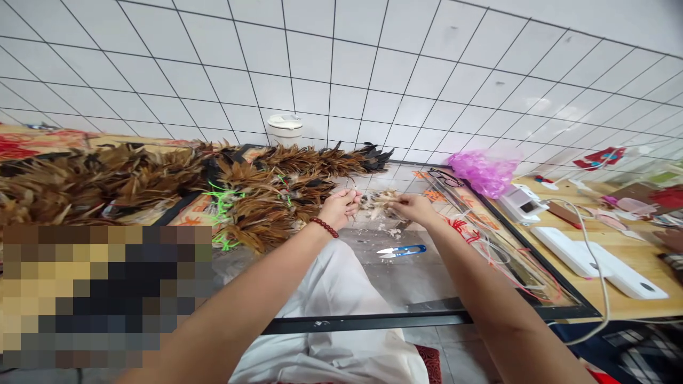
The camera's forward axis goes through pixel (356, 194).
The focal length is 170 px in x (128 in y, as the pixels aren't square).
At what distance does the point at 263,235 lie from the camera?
299 millimetres

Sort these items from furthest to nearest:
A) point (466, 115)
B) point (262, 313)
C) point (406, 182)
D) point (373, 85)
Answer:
point (406, 182) > point (466, 115) > point (373, 85) > point (262, 313)

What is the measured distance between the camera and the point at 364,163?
525 millimetres

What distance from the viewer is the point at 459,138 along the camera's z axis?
1.950 ft

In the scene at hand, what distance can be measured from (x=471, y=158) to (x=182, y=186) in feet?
2.869

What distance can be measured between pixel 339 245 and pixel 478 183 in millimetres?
521

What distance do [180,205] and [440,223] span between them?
53.3 centimetres

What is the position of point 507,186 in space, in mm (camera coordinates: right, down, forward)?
(464, -31, 517)

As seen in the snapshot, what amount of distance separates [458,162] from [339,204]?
55.8 cm

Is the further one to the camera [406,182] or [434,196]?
[406,182]

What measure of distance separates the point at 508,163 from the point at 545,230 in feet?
0.916

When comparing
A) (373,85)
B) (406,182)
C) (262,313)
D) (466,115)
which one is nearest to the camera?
(262,313)

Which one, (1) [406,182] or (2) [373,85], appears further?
(1) [406,182]

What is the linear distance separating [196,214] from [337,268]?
33.8 cm

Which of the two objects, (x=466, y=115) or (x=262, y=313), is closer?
(x=262, y=313)

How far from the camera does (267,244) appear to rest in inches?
11.61

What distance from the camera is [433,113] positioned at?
51.3 cm

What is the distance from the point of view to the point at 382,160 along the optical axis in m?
0.531

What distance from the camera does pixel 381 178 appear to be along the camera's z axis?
0.786 metres

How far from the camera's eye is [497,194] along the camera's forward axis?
0.550 metres

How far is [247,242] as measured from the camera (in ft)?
0.829

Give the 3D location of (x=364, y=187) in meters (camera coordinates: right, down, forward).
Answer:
(0.043, -0.043, 0.842)

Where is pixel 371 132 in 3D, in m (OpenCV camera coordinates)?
(0.052, -0.270, 0.564)
